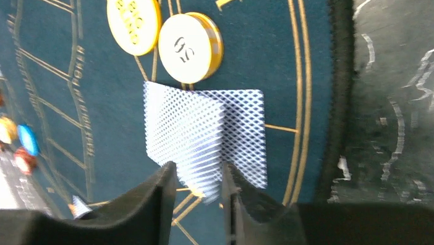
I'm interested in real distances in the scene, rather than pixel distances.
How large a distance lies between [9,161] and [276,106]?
2.017 ft

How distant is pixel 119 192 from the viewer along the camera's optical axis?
0.298 metres

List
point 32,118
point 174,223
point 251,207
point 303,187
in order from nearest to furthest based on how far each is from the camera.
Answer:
1. point 251,207
2. point 303,187
3. point 174,223
4. point 32,118

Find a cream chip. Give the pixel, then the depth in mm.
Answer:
(189,40), 157 mm

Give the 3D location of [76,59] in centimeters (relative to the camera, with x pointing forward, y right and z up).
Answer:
(25.1, -13.2, 6.0)

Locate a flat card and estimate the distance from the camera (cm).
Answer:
[248,133], 16.8 cm

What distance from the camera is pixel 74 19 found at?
0.235 metres

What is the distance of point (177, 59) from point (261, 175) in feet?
0.295

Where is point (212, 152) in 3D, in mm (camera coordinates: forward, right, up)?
(176, -3, -20)

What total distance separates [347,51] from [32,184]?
58.2cm

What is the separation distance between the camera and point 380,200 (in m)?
0.142

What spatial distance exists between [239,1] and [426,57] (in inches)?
3.53

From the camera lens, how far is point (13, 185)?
1.972 feet

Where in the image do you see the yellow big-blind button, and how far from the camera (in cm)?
[134,19], 18.7 cm

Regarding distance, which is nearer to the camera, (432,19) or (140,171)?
(432,19)

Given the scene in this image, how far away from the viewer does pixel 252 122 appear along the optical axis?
0.164 m

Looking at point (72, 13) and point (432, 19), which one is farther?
point (72, 13)

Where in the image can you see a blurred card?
(187, 130)

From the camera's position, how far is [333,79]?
5.18 inches

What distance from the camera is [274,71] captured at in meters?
0.147

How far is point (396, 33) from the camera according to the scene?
116mm
